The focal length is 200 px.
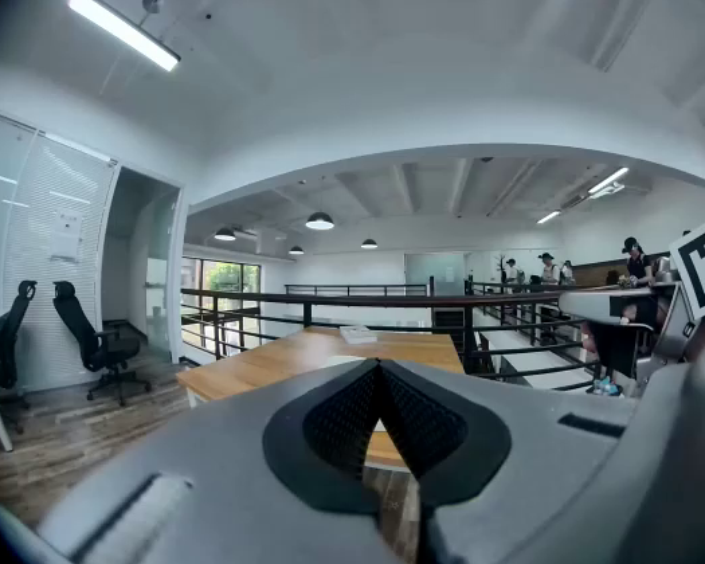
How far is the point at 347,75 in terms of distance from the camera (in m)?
1.590

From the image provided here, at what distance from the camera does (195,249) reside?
504.7 cm

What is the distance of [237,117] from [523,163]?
541.7 cm

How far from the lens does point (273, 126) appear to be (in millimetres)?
1920

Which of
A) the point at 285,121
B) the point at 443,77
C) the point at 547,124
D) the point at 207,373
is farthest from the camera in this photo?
the point at 285,121

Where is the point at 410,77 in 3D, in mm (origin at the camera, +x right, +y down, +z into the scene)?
(498, -1973, 1341)

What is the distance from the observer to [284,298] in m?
1.839

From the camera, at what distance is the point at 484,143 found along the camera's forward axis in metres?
1.143

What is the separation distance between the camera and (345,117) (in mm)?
1579

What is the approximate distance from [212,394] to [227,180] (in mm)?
2483

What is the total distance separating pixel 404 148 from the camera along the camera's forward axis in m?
1.372

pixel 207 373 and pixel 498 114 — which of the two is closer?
pixel 207 373

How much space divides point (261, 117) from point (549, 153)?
3.172 meters

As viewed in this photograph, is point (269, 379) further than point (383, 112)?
No

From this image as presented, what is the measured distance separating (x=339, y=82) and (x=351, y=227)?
5571 mm

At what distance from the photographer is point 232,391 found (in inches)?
23.79

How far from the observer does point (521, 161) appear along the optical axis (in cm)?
296.7

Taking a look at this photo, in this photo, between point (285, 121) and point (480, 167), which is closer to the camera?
point (285, 121)

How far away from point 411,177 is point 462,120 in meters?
3.650

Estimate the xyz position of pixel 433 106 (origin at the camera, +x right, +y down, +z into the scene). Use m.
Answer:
(0.655, -1.503, 1.281)

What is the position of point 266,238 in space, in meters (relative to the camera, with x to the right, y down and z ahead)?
(-2.611, -1.276, 5.895)

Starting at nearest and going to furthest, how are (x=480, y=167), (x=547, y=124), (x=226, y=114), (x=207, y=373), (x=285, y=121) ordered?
(x=207, y=373)
(x=547, y=124)
(x=285, y=121)
(x=226, y=114)
(x=480, y=167)

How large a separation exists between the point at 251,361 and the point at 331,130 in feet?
6.401
